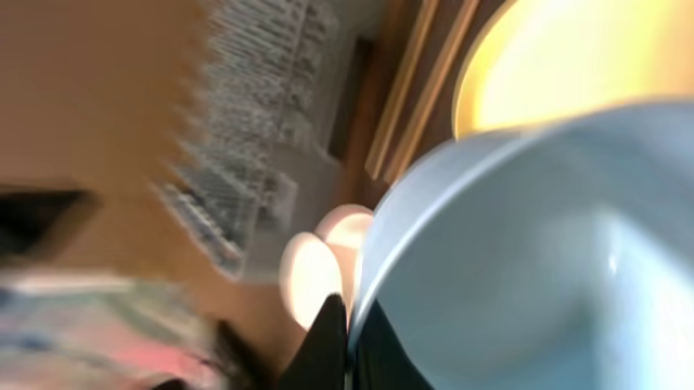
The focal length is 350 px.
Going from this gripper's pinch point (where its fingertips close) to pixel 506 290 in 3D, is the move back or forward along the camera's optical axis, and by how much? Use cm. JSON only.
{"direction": "forward", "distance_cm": 4.1}

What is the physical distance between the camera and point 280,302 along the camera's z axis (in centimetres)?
50.2

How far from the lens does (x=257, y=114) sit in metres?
0.600

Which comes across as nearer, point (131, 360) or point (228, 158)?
point (228, 158)

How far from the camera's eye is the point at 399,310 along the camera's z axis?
12.6 centimetres

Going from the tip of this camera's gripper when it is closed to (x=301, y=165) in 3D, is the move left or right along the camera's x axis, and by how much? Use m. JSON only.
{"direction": "left", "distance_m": 0.048}

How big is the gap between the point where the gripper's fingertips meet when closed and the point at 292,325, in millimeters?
410

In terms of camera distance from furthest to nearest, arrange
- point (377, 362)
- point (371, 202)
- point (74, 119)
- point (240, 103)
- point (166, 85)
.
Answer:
point (166, 85) > point (74, 119) > point (240, 103) > point (371, 202) > point (377, 362)

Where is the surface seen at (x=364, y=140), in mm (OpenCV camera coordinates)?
(24, -61, 403)

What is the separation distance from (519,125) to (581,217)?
15.3 centimetres

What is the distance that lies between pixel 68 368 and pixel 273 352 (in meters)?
0.673

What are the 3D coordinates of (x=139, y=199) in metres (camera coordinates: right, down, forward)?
(-0.489, 0.015, 0.837)

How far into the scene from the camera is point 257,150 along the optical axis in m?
0.581

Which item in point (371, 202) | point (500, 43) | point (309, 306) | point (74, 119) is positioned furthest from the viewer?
point (74, 119)

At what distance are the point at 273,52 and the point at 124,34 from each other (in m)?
0.410

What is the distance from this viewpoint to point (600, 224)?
0.126 meters

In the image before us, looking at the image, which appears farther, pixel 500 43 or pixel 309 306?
pixel 309 306

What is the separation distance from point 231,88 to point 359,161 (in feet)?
1.401

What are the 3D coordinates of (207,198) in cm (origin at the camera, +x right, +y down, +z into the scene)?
(-26.4, 1.0, 68.1)

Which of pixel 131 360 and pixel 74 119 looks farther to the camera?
pixel 131 360

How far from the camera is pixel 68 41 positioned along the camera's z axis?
2.291 ft

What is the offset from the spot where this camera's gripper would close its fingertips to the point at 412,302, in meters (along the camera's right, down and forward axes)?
(0.025, 0.005, 0.033)

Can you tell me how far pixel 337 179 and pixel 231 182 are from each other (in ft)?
0.927

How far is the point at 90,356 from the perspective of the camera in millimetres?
849

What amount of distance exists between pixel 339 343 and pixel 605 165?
0.104 m

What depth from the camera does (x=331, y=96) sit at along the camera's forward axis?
0.405m

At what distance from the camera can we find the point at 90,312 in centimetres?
82.7
